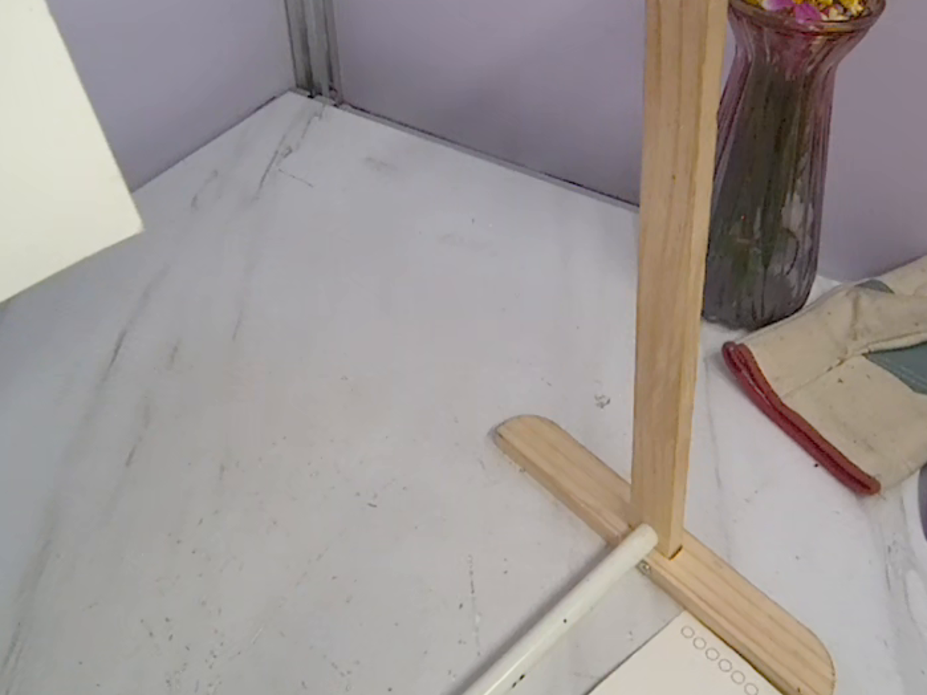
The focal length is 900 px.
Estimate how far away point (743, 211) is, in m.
0.59
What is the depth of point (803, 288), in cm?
62.6
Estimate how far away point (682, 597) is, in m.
0.47
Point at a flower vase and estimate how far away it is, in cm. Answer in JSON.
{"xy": [777, 101], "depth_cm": 54.8}
